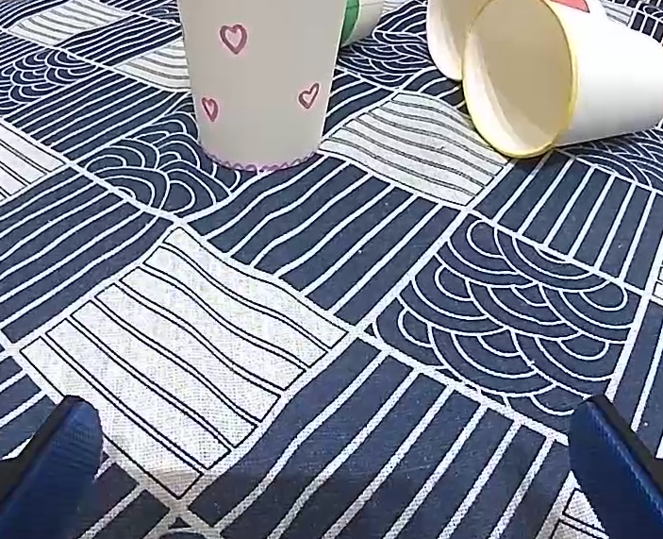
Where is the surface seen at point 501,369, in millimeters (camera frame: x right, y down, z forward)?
(49, 29, 161)

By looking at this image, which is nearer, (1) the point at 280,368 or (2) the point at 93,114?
(1) the point at 280,368

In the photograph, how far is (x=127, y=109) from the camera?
0.879 ft

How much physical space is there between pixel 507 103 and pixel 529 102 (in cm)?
1.1

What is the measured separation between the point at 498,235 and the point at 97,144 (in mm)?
176

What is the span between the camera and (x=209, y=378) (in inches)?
6.10

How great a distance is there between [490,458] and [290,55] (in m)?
0.15

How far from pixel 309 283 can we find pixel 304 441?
0.06 m

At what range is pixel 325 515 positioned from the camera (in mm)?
127

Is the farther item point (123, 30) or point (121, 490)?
point (123, 30)

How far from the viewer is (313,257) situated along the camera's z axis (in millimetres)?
194

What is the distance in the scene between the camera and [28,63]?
0.31 m

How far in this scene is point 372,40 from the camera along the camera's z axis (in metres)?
0.34

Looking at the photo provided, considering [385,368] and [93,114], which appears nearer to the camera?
[385,368]

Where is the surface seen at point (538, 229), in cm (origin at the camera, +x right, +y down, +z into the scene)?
(7.8, -1.4, 20.9)

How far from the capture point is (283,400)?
151mm

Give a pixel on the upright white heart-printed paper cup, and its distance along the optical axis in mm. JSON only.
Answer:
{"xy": [259, 49], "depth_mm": 189}

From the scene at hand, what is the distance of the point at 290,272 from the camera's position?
187 mm
